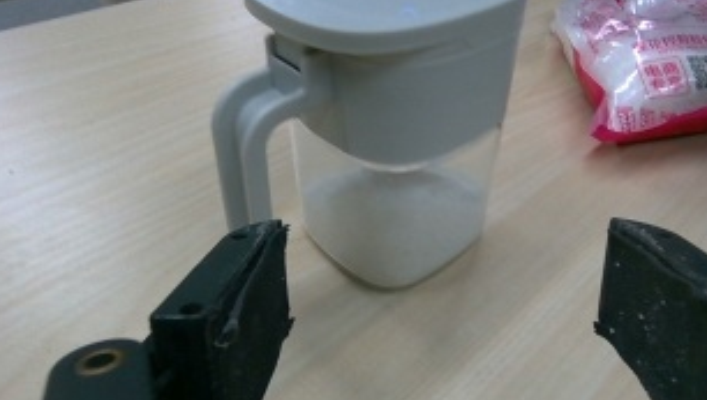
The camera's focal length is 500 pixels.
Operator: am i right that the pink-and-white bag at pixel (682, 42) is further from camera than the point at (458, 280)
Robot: yes
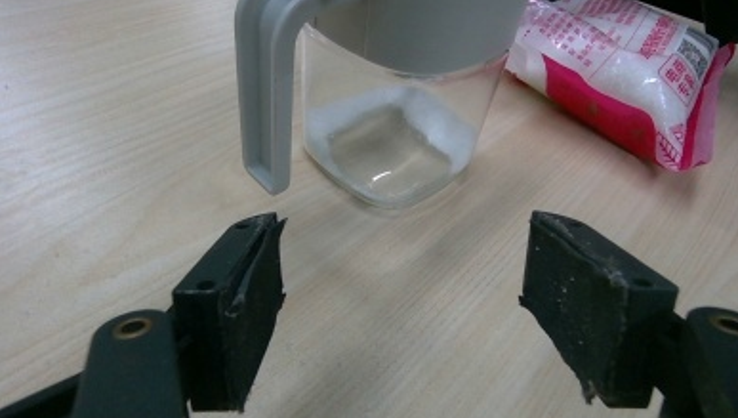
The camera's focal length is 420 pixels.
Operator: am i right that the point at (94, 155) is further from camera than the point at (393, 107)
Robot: yes
